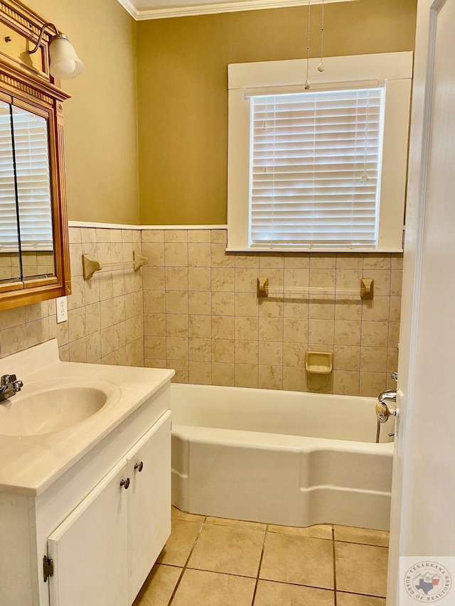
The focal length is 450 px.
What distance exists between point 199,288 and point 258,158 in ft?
2.99

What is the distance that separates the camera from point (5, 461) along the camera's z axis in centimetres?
112

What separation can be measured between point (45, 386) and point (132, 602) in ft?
2.79

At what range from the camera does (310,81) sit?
8.74 feet

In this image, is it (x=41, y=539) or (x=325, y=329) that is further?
(x=325, y=329)

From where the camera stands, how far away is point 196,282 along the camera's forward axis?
9.82ft

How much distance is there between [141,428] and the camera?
5.42 feet

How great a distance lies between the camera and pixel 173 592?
6.02 ft

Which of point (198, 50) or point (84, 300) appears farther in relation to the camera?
point (198, 50)

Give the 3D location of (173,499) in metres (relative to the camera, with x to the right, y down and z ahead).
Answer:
(-0.29, 1.06, 2.41)

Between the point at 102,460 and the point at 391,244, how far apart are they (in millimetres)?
2079

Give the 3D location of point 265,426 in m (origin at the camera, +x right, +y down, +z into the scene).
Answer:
(0.25, 0.81, 2.95)

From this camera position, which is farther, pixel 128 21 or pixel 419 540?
pixel 128 21

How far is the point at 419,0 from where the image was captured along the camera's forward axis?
1.00 meters

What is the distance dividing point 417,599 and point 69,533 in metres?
0.84

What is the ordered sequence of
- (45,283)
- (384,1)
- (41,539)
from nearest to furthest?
(41,539) < (45,283) < (384,1)

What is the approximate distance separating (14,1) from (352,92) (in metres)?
1.87

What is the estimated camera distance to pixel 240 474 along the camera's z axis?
7.55 feet

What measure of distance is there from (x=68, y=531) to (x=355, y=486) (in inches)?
61.8

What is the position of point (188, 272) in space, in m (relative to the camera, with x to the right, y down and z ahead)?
(-0.26, -0.20, 2.99)

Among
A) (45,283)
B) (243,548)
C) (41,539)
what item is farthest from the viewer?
(243,548)

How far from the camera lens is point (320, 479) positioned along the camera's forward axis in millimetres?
2291

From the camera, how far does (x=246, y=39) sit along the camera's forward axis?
8.96ft
